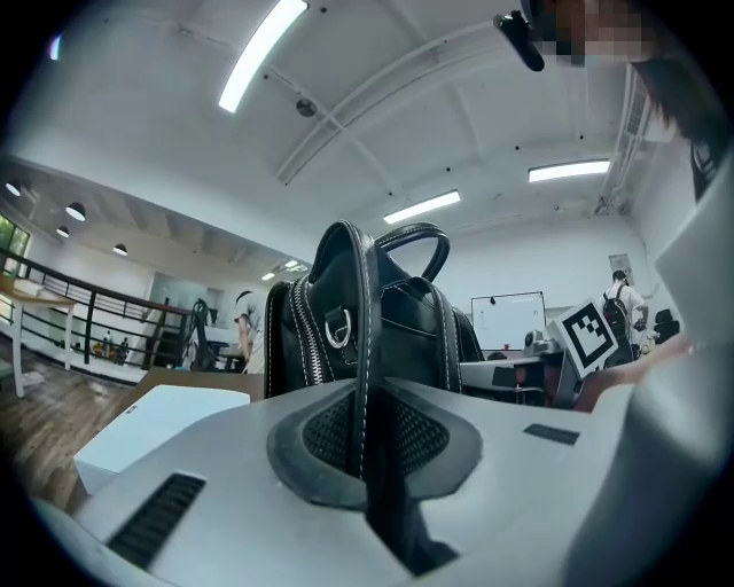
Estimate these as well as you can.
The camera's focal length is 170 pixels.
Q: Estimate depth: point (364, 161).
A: 90.8 inches
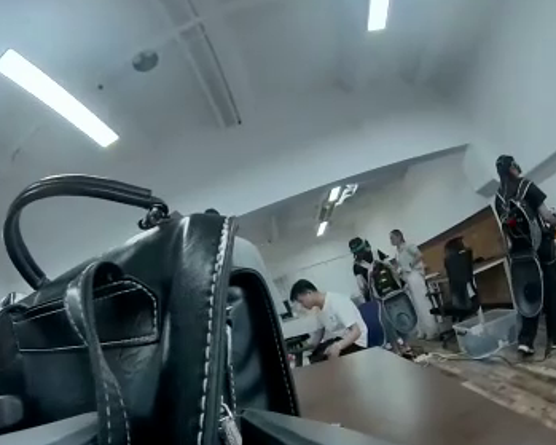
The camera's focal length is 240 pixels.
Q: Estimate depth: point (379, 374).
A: 23.9 inches
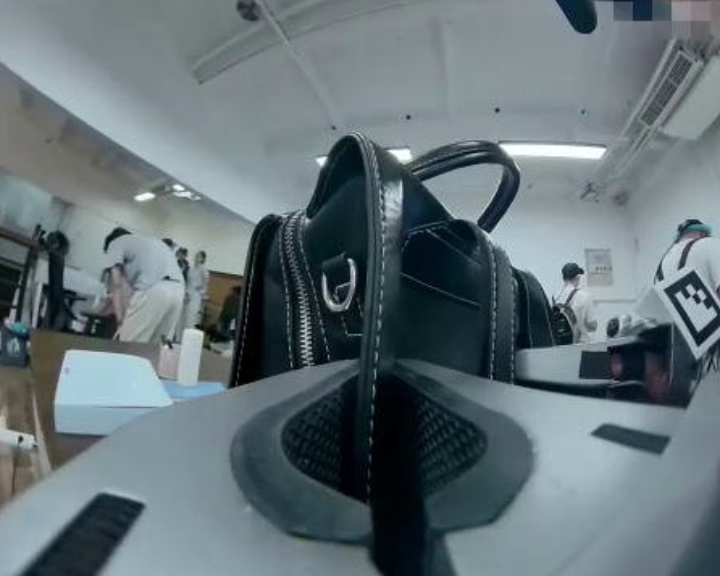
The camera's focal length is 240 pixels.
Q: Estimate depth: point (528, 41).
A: 47.4 inches
